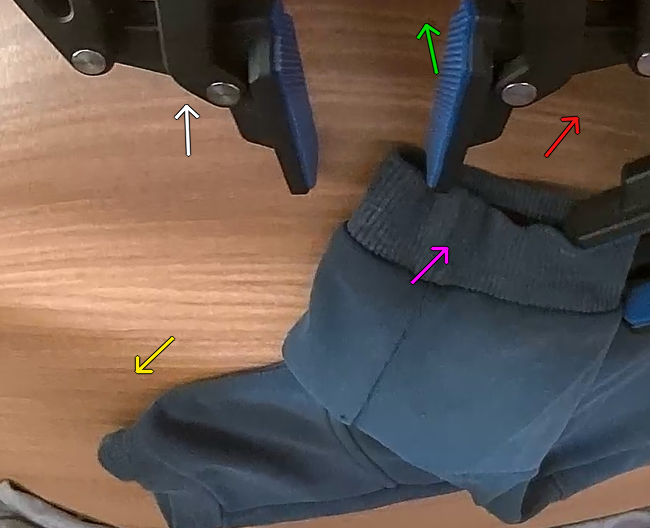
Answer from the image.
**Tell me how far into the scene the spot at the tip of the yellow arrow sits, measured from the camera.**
Close to 0.166 m.

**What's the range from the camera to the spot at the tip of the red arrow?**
It's roughly 0.116 m from the lens.

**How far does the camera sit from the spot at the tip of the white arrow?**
I'd estimate 0.113 m.

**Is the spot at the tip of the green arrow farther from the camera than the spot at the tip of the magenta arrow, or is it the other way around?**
The spot at the tip of the magenta arrow, I'd say.

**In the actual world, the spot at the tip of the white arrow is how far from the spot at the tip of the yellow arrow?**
My estimate is 0.104 m.

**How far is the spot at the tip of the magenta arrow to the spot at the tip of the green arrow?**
Around 0.062 m.

